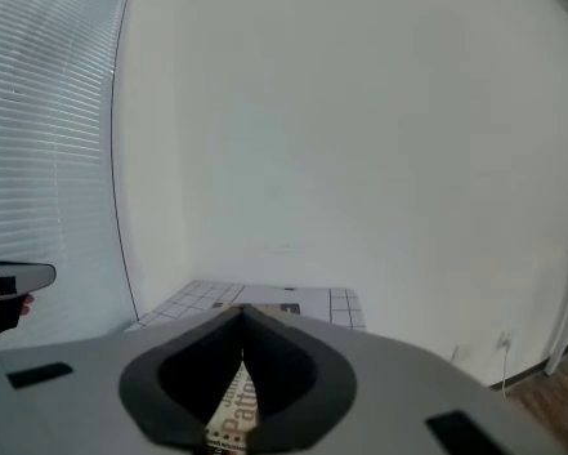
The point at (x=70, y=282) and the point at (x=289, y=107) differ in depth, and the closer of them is the point at (x=70, y=282).
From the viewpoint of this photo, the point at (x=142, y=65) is 429 mm away.
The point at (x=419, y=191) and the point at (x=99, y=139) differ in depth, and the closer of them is the point at (x=99, y=139).
